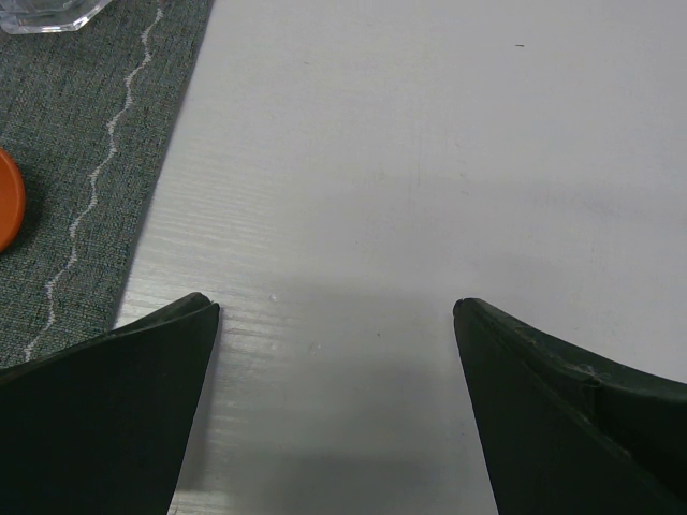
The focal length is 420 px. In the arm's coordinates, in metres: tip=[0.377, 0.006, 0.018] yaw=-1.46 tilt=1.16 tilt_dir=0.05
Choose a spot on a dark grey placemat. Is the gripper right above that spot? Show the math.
Dark grey placemat: pixel (91, 96)
Where the gripper would land: (330, 311)
Offset right in the image ~ -0.098 m
Offset up in the image ~ 0.085 m
Image right, in the arm's axes = (cos(yaw), sin(yaw)) = (cos(-1.46), sin(-1.46)) = (0.111, -0.994)
Image up, in the arm's axes = (-sin(yaw), cos(yaw)) = (0.994, 0.111)
Move = offset right * image right + offset up * image up = -0.098 * (0.111, -0.994) + 0.085 * (0.994, 0.111) = (0.074, 0.107) m
New position = tip + move = (0.377, 0.006) + (0.074, 0.107) = (0.451, 0.113) m
Length of the move = sqrt(0.074**2 + 0.107**2) = 0.130 m
Lined up (within 0.02 m)? 0.130 >= 0.02, so no
